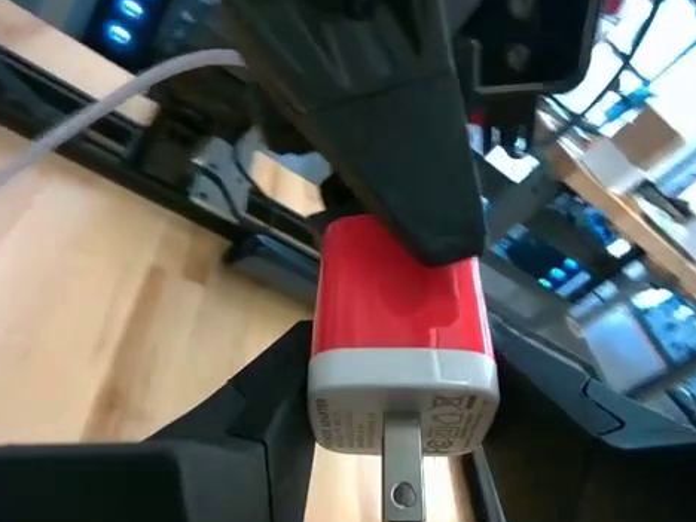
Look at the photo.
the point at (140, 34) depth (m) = 2.061
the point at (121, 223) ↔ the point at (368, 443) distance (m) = 0.372
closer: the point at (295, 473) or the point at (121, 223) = point at (295, 473)
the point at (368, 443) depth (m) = 0.089
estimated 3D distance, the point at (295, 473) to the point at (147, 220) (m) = 0.392
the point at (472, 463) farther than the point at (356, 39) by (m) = 0.379
